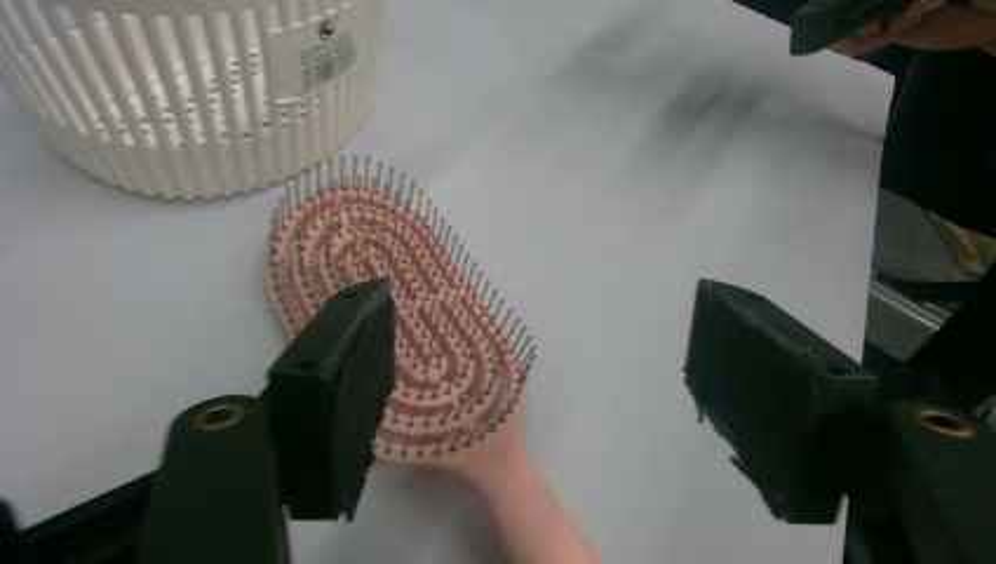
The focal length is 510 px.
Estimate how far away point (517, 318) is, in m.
0.21
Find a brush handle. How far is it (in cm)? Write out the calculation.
Position in the image: (541, 534)
Endpoints: (499, 532), (556, 495)
Apparent span = √((556 - 499)² + (532 - 495)²) = 68 px
True span ≈ 2.0 cm
Distance from the camera = focal length · true span / apparent span = 510 · 2.0 / 68 = 15.0 cm
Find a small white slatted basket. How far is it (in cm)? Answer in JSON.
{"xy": [191, 97], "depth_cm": 18.0}
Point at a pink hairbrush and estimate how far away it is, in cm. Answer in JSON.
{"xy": [358, 231], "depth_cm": 20.7}
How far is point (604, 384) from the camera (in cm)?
20.5
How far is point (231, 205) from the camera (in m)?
0.22
